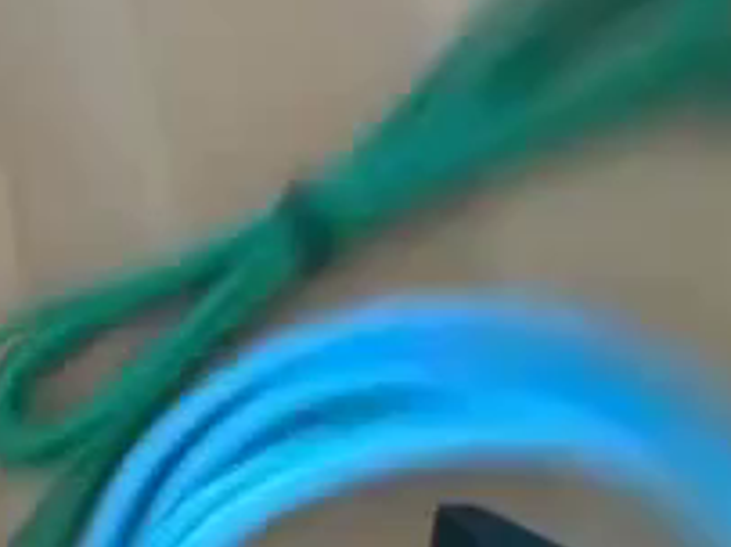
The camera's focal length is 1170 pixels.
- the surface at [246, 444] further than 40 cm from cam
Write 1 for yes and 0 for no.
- 0
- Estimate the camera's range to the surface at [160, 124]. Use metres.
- 0.220 m
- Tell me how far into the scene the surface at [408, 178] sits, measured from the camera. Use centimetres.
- 20.6 cm
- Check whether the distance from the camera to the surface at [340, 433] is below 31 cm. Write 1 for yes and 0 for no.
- 1
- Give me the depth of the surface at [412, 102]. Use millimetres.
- 212 mm
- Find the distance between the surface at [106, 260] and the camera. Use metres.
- 0.217 m
